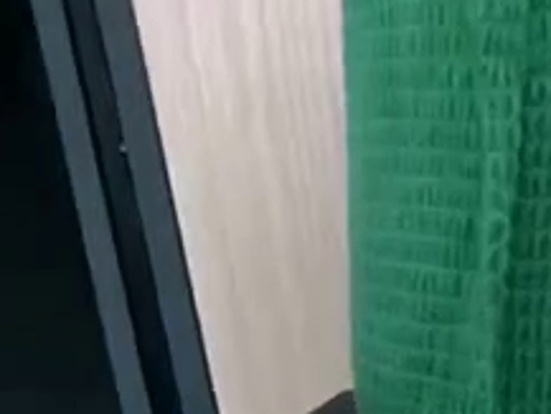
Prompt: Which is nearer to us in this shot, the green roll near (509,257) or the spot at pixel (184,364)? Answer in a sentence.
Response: The green roll near (509,257) is nearer the lens.

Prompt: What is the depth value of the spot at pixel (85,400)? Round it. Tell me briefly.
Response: Roughly 14 centimetres from the viewpoint.

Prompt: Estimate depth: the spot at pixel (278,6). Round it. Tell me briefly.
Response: Roughly 11 centimetres.

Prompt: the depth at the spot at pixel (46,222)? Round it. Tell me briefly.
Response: 13 centimetres, roughly.

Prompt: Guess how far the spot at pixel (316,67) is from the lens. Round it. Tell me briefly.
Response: Depth: 11 centimetres.

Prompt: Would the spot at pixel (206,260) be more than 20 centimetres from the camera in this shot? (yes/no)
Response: No

